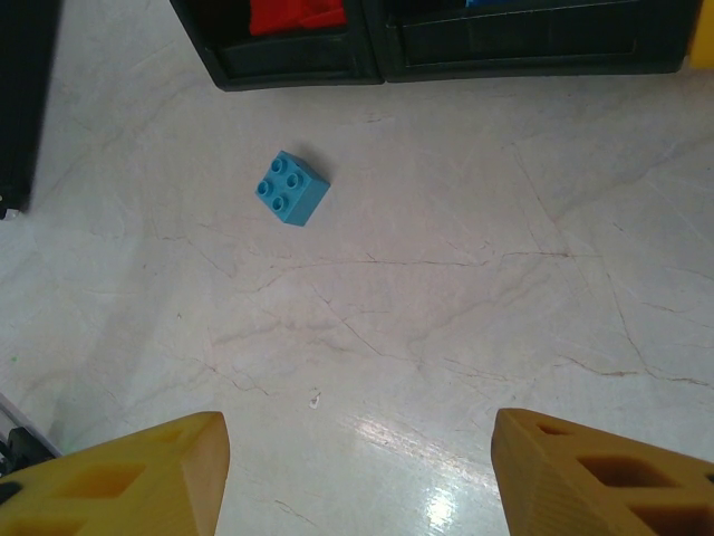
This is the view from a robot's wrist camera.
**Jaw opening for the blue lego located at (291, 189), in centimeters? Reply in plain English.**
3.6 centimeters or so.

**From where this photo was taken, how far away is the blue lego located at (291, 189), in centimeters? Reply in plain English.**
Roughly 25.0 centimeters.

